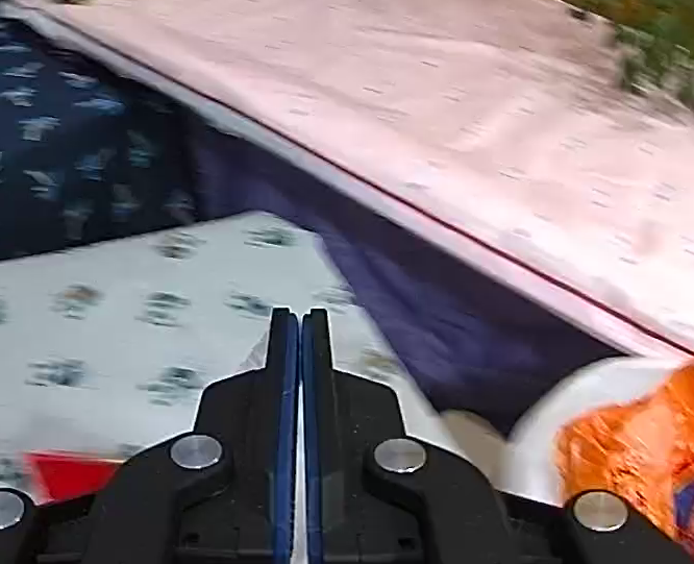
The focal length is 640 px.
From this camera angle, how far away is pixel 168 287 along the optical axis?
1.594ft

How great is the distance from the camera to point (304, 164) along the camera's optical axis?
596 millimetres

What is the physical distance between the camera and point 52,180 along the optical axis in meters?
0.718

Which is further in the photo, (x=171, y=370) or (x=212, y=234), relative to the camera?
(x=212, y=234)

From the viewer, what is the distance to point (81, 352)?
42.7 cm

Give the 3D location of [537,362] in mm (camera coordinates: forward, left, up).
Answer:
(769, -234, -105)

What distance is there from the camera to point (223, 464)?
7.9 cm

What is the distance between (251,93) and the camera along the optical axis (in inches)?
24.87

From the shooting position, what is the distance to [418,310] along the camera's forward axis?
2.745 feet

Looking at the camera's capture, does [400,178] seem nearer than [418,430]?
No

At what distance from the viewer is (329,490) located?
0.266ft

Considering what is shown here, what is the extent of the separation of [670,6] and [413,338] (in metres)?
0.531

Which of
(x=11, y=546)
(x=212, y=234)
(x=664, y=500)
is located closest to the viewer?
(x=11, y=546)

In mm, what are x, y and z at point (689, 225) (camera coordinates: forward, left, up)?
(562, -334, 41)

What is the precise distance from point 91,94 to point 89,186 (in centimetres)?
12.0

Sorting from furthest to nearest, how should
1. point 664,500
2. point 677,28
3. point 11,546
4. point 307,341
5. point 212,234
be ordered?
1. point 677,28
2. point 212,234
3. point 664,500
4. point 307,341
5. point 11,546

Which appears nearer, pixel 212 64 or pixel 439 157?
pixel 439 157

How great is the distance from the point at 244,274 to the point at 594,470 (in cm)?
34.7

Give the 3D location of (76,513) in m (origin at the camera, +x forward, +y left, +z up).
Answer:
(0.075, 0.034, -0.032)

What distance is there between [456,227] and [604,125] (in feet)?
0.962

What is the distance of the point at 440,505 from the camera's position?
0.075m

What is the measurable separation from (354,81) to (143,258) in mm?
338

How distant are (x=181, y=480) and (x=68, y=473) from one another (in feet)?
0.952
